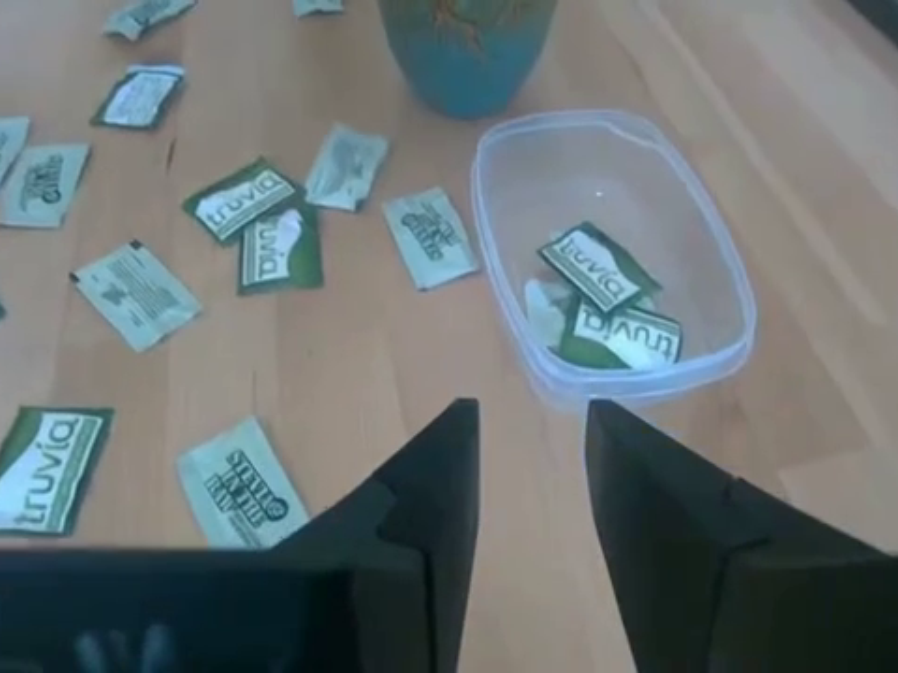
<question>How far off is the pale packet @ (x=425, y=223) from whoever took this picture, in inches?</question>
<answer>About 12.1 in from the camera.</answer>
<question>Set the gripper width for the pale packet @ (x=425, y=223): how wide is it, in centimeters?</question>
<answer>I'd put it at 3.4 cm.</answer>
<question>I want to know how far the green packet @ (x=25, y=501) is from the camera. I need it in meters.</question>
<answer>0.223 m or so.</answer>
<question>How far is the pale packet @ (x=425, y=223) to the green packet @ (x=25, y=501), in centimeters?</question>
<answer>Best guess: 20.3 cm.</answer>
